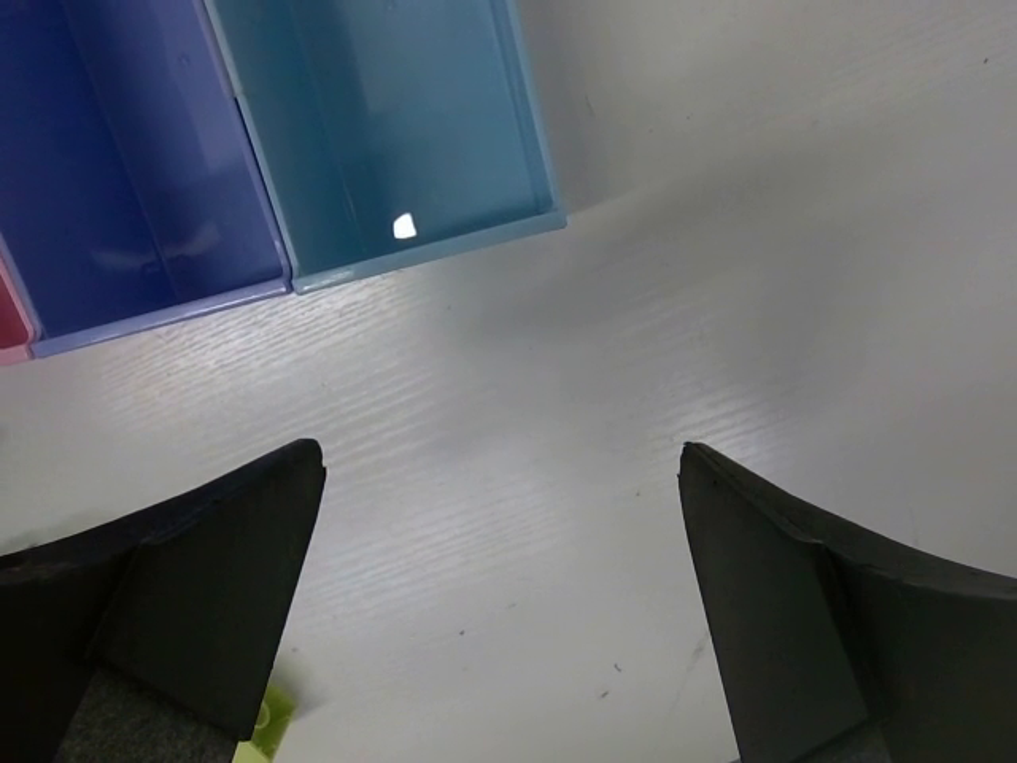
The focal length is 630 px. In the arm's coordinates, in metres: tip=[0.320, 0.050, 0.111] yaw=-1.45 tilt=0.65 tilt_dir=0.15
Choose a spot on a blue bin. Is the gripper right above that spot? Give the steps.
Blue bin: pixel (393, 120)
Spot straight below the gripper: (515, 370)
Error right in the image ≈ -0.043 m
Error up in the image ≈ 0.092 m
Image right, in the arm's axes = (cos(yaw), sin(yaw)) = (cos(-1.45), sin(-1.45)) = (0.121, -0.993)
Image up, in the arm's axes = (-sin(yaw), cos(yaw)) = (0.993, 0.121)
Move = error right × image right + error up × image up = -0.043 × (0.121, -0.993) + 0.092 × (0.993, 0.121) = (0.086, 0.054) m
Goal = tip + move = (0.320, 0.050) + (0.086, 0.054) = (0.406, 0.104) m
Length of the move = √(0.086² + 0.054²) = 0.102 m
Lined up (within 0.02 m)? 0.102 ≥ 0.02, so no
